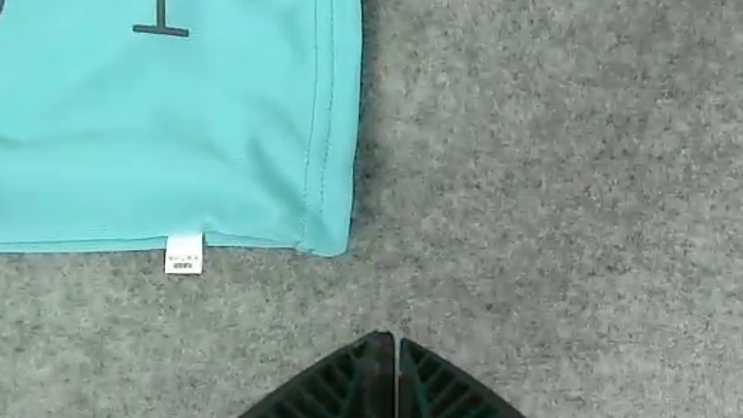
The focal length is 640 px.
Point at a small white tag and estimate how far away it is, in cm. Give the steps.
Location: (185, 253)
Edge pixels: (183, 233), (183, 273)
Size in the image = 273 - 233 = 40 px
Actual size ≈ 1.6 cm
Depth = focal length × actual size / size in the image = 640 × 1.6 / 40 = 25.6 cm
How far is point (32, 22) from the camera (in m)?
0.234
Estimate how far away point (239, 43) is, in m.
0.244
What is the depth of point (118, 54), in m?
0.238
